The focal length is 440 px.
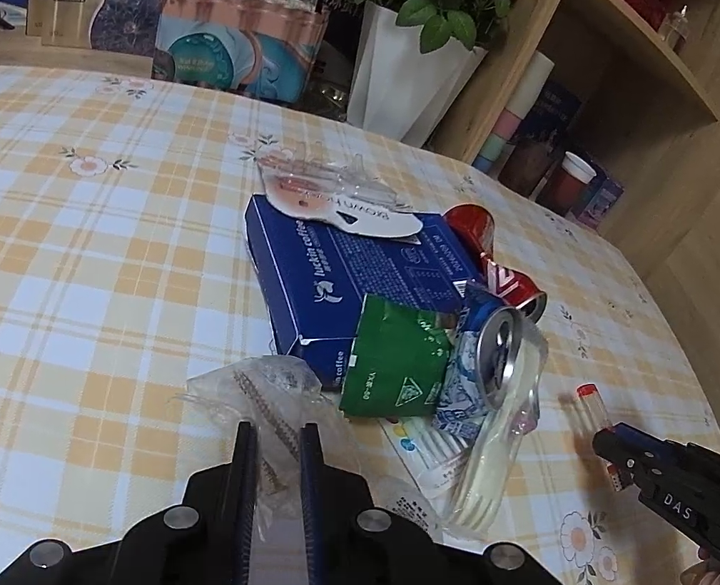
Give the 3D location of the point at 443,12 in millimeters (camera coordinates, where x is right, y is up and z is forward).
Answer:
(107, 308, 411)

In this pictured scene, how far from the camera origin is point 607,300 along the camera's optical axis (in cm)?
52.3

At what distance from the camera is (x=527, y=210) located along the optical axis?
601 mm

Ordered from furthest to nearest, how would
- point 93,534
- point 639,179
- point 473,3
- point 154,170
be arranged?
point 639,179 > point 473,3 > point 154,170 > point 93,534

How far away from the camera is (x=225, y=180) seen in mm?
332

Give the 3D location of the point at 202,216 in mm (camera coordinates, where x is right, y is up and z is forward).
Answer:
(-108, 54, 290)

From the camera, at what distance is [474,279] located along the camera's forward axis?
0.295 metres

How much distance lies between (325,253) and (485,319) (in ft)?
0.321

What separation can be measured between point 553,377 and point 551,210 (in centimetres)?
46.8

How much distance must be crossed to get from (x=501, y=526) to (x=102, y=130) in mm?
425

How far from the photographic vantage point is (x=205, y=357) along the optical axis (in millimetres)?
213

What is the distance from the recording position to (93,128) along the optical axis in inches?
12.49

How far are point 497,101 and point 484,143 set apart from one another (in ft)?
0.300

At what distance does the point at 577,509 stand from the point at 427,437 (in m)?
0.137

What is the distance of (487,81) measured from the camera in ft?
1.780

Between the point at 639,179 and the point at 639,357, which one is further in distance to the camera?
the point at 639,179

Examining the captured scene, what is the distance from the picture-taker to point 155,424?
0.578ft

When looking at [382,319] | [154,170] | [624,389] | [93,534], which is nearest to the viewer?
[93,534]

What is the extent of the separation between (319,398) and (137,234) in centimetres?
16.5

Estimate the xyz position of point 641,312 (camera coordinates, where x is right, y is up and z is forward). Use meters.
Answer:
(0.435, -0.021, 0.572)

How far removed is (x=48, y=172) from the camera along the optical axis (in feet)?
0.844

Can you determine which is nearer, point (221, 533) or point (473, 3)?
point (221, 533)

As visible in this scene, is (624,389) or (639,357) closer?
(624,389)
